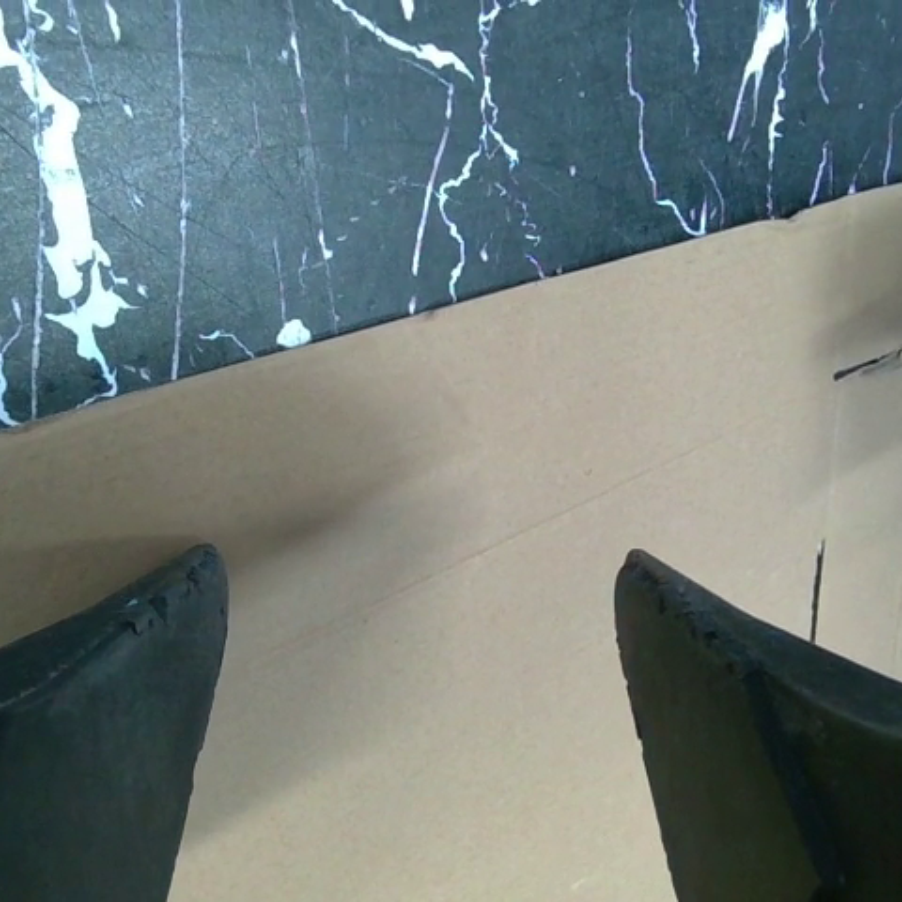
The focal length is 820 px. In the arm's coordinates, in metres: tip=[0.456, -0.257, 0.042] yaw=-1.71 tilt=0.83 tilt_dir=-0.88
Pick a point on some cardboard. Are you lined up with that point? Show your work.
Cardboard: pixel (423, 470)
Where the gripper would land, going straight down: (352, 519)
Gap right in the image ≈ 0.018 m
Gap up in the image ≈ 0.008 m
Image right, in the arm's axes = (cos(yaw), sin(yaw)) = (cos(-1.71), sin(-1.71)) = (-0.139, -0.990)
Image up, in the arm's axes = (-sin(yaw), cos(yaw)) = (0.990, -0.139)
Move = gap right × image right + gap up × image up = 0.018 × (-0.139, -0.990) + 0.008 × (0.990, -0.139) = (0.005, -0.019) m
Target = tip + move = (0.456, -0.257) + (0.005, -0.019) = (0.461, -0.276) m
Distance to move = √(0.005² + (-0.019)²) = 0.01965 m
Lined up (within 0.02 m)? 0.01965 < 0.02, so yes
